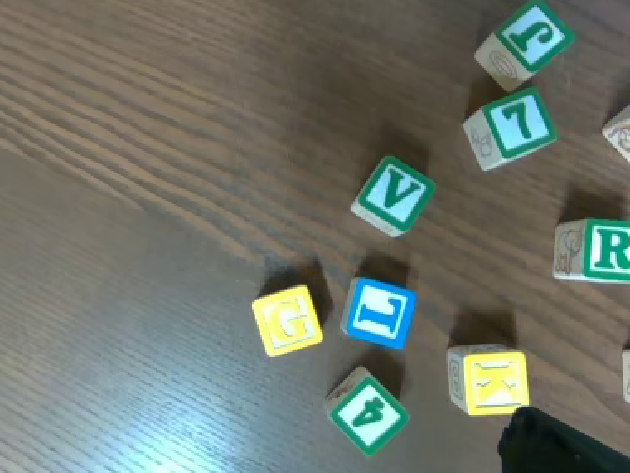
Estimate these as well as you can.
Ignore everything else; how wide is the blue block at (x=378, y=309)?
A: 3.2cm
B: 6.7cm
A
